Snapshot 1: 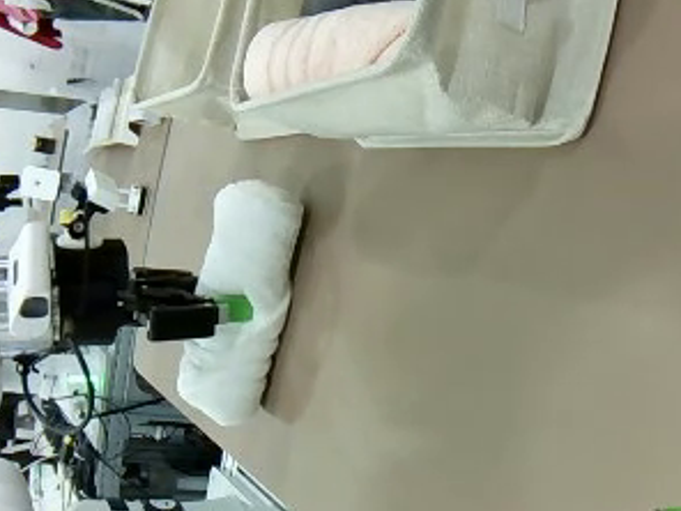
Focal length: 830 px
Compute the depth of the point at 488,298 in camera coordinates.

50.1cm

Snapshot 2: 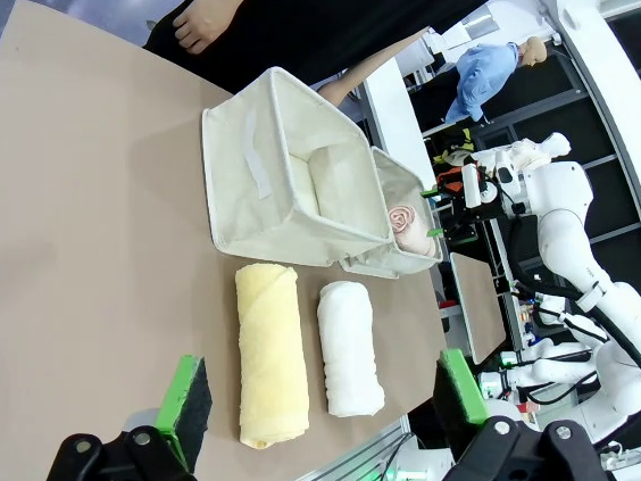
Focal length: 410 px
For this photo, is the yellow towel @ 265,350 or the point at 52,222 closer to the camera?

The point at 52,222

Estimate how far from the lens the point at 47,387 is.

27.6cm

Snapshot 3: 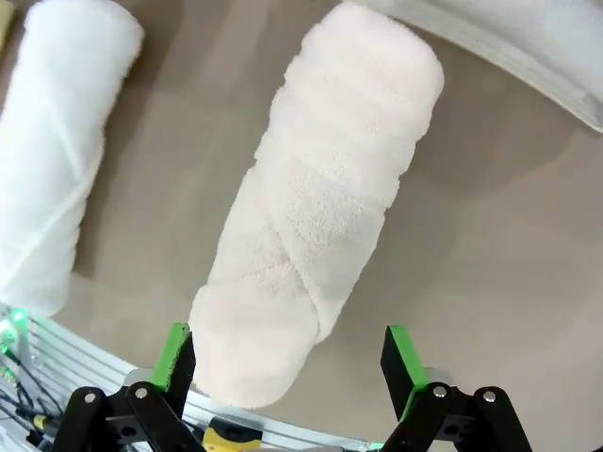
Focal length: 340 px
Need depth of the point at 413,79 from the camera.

12.6cm

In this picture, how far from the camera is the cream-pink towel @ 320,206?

14.1cm

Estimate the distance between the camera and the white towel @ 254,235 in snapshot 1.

71.9cm

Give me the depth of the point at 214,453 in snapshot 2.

39.8cm

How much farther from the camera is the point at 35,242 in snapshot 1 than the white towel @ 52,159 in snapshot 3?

49.5cm

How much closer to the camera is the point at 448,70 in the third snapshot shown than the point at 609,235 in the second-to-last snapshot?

317.6cm

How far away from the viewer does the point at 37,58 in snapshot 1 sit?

497.2cm

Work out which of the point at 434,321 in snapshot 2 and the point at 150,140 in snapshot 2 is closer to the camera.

The point at 150,140 in snapshot 2

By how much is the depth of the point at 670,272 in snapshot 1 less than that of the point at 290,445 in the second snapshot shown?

12.1cm

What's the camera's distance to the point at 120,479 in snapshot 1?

218.0cm

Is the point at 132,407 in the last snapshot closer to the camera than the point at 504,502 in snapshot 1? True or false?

True

